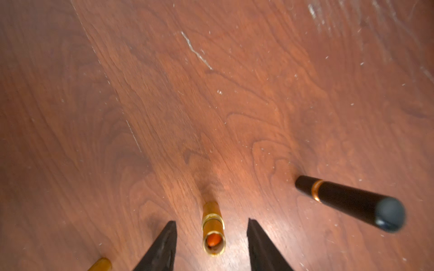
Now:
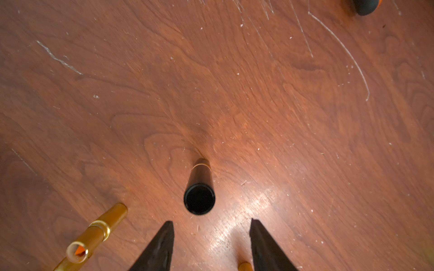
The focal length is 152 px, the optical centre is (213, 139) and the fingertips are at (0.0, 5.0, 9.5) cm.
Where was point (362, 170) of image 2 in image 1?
out of view
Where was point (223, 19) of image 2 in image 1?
[346, 55]
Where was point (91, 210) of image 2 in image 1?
[183, 202]
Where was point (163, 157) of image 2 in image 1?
[267, 165]
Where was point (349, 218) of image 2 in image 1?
out of view
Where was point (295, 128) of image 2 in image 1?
[397, 168]
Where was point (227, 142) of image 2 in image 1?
[331, 165]
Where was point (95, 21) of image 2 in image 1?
[237, 29]
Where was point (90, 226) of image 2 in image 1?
[212, 219]
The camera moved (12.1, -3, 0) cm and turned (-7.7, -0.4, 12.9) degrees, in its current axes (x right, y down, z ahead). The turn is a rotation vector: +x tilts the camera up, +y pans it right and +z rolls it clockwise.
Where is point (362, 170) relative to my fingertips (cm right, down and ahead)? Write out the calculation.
In image 1: out of view, so can't triangulate
Depth by eye ≈ 18.6 cm
Right of the camera ≈ 18.3 cm
Down from the camera ≈ 3.5 cm
From the fingertips = (right, down, depth) - fingertips = (18.3, 3.5, 18.6) - (0.0, 5.0, 9.5) = (18.3, -1.5, 9.1) cm
Would the fingertips close on that exact spot? no
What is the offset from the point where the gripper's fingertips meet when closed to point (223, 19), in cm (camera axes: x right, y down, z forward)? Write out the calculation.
In image 1: (346, 55)
Lens distortion: small
Without the rotation = (346, 55) rotated by (7.7, 0.4, -12.9) degrees = (335, -7)
Disparity in x = 335 - 223 = 112 px
Pixels from centre = 335 - 213 = 122 px
Depth = (focal length × move right - pixels from centre × move ahead) / disparity = (152 × 12.1 - 122 × 0) / 112 = (1839.2 - 0) / 112 = 1839.2 / 112 = 16.4 cm
Right of the camera ≈ 1.1 cm
Down from the camera ≈ -12.1 cm
From the fingertips = (right, down, depth) - fingertips = (1.1, -12.1, 16.4) - (0.0, 5.0, 9.5) = (1.1, -17.1, 6.9) cm
Would the fingertips close on that exact spot? no
